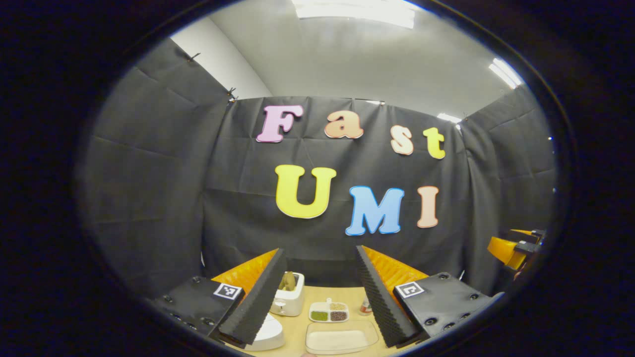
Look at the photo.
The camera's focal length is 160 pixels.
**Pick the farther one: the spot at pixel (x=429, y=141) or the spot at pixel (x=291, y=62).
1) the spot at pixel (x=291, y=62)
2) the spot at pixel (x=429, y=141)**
1) the spot at pixel (x=291, y=62)

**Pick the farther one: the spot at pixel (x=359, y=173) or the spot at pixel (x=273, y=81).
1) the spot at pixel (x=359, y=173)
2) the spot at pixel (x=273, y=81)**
2) the spot at pixel (x=273, y=81)

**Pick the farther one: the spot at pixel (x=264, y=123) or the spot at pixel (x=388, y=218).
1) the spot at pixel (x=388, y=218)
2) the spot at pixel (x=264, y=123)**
2) the spot at pixel (x=264, y=123)

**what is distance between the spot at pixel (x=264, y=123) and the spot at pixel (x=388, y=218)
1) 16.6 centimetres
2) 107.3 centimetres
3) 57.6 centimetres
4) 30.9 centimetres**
2) 107.3 centimetres

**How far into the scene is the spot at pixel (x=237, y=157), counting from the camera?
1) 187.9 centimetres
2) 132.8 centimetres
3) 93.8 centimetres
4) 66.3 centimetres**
3) 93.8 centimetres

